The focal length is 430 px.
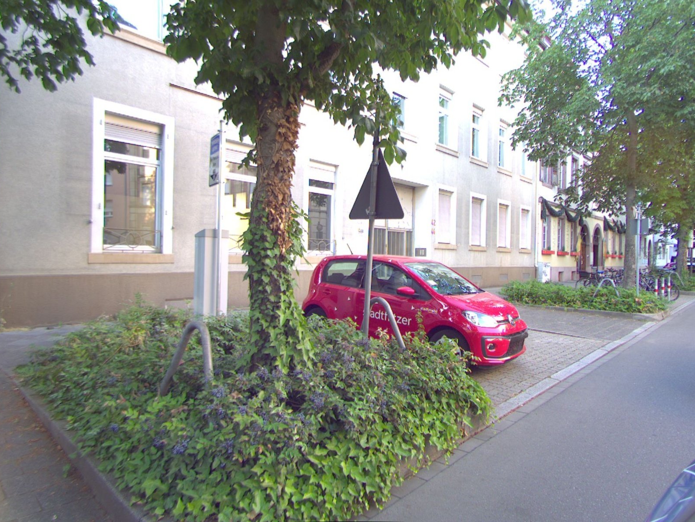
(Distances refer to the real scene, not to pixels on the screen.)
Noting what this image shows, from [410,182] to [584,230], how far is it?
774 inches

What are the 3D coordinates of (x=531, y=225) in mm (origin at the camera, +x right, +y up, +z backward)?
(9334, 1742, -21805)

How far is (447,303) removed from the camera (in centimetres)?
558

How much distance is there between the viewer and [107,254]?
7788 mm

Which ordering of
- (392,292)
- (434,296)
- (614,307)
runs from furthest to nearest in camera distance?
(614,307) > (392,292) > (434,296)

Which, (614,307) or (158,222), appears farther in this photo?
(614,307)

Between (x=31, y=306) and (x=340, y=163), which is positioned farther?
(x=340, y=163)

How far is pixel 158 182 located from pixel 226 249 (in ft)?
88.9

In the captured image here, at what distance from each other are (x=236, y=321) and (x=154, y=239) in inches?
92.0

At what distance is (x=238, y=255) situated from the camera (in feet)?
31.8

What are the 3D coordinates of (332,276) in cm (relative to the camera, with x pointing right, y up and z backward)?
(-23, -24, -707)

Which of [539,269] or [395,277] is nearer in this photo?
[395,277]

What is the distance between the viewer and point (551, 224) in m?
23.9

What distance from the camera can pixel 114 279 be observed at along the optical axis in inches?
308

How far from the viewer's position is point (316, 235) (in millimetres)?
14011

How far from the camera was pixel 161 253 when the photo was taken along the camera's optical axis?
27.9 ft

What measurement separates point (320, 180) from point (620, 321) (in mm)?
9024

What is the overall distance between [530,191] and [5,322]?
21085mm

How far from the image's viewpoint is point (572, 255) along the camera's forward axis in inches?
1040

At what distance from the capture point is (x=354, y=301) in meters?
6.55

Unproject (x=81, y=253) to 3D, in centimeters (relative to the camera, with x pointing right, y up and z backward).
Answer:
(-460, 12, -752)

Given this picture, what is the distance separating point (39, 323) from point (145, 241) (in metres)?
2.20

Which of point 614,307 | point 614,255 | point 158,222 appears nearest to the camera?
point 158,222
